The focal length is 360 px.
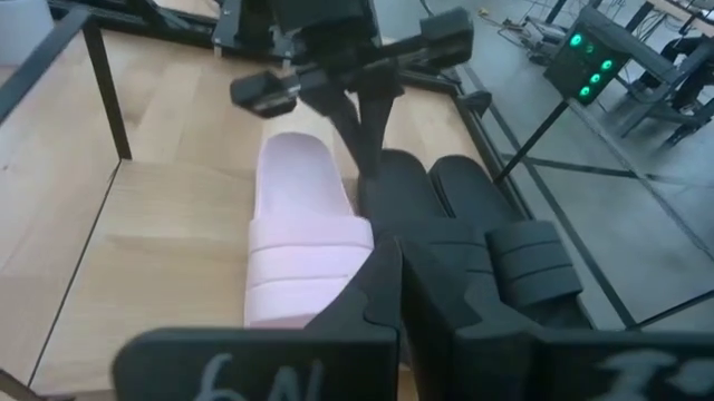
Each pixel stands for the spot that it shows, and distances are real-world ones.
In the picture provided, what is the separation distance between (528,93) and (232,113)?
3.211 metres

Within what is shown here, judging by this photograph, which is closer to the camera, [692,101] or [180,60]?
[180,60]

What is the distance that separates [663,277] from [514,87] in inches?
72.03

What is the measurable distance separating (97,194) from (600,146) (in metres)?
3.318

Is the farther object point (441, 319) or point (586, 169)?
point (586, 169)

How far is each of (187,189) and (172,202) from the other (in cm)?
1.9

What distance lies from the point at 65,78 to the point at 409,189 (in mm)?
433

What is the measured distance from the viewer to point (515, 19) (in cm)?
406.0

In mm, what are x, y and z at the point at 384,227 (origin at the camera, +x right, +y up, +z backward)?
(24, -22, -297)

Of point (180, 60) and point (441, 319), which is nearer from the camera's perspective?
point (441, 319)

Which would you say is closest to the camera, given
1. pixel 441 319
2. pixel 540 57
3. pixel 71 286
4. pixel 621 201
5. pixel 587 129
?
pixel 441 319

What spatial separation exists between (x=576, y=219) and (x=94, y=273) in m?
2.392

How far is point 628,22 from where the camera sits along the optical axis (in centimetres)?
321.5

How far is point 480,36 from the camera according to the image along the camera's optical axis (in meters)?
3.726

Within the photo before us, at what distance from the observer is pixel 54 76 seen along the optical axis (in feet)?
1.406

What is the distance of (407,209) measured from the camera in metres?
0.328

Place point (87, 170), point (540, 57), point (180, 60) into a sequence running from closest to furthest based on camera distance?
point (87, 170)
point (180, 60)
point (540, 57)

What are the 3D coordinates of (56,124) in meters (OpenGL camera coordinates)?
(-0.319, 0.082, -0.383)

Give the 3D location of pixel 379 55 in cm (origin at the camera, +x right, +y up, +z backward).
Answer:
(1.8, 10.5, -25.9)

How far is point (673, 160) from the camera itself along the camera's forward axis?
9.811ft

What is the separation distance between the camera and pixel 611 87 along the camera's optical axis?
336.9 centimetres

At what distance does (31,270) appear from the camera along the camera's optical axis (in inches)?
11.10

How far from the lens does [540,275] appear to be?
0.949 ft
